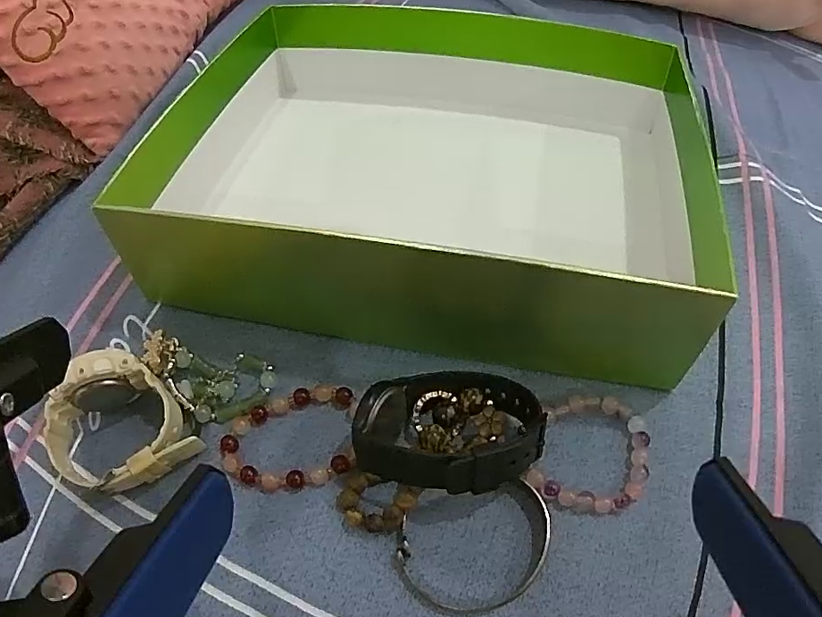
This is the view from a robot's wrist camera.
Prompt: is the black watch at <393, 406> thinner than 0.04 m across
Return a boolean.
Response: False

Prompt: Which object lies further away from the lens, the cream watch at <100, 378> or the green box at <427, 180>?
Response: The green box

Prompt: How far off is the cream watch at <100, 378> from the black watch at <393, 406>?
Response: About 0.130 m

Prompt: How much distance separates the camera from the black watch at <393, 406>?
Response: About 0.211 m

